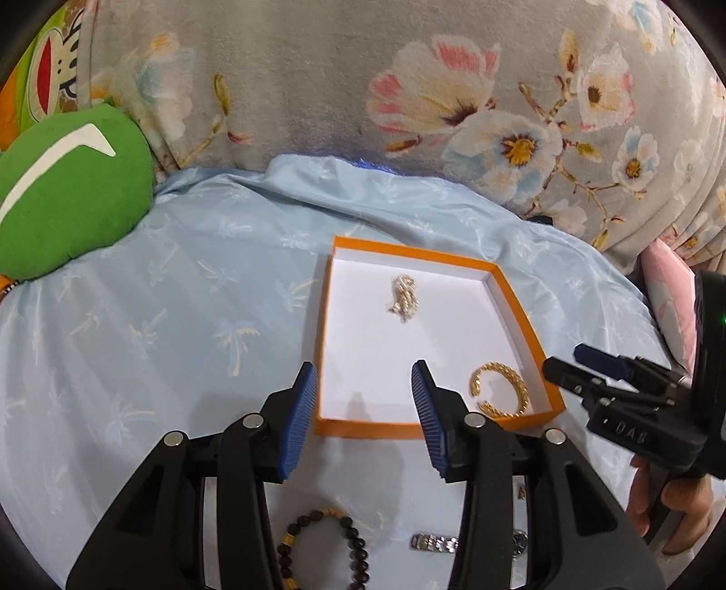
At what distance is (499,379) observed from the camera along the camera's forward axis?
0.757 ft

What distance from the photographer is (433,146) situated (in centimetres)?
38.6

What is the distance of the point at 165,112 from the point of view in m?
0.284

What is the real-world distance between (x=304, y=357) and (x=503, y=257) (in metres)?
0.309

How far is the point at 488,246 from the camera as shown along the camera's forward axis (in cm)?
37.7

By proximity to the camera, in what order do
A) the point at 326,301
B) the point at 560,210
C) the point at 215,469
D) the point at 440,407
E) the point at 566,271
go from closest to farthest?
the point at 215,469 < the point at 440,407 < the point at 326,301 < the point at 566,271 < the point at 560,210

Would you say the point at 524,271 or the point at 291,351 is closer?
the point at 291,351

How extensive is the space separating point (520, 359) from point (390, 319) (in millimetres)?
144

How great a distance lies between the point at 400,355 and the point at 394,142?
322 mm

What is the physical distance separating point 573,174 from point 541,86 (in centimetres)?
19.8

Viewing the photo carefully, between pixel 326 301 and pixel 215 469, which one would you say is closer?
pixel 215 469

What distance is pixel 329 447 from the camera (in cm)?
16.4

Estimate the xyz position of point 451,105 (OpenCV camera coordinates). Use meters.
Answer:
(0.129, -0.275, 0.325)

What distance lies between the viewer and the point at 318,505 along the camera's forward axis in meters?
0.132

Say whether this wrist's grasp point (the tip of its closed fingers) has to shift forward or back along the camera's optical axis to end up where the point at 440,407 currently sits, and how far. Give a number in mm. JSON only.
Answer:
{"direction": "back", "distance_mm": 47}

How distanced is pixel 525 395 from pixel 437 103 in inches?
15.23

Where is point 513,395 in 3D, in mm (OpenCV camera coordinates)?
(138, 92, 219)

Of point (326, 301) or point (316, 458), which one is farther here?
point (326, 301)

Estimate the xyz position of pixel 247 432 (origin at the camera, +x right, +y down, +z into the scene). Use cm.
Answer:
(-3.3, 3.9, 6.8)

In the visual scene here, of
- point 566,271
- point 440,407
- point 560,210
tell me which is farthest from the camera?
point 560,210

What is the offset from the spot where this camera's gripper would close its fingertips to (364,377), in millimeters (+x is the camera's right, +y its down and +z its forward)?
(1, 30, 82)

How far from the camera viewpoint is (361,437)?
0.172 m

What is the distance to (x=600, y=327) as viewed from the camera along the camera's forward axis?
304 millimetres

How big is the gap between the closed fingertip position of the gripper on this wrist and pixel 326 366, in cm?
9.0

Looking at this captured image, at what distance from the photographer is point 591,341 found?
28.8 cm

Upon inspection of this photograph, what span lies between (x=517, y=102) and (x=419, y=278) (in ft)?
1.061

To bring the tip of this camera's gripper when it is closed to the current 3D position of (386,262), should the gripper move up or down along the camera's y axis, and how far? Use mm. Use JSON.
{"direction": "up", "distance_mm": 72}
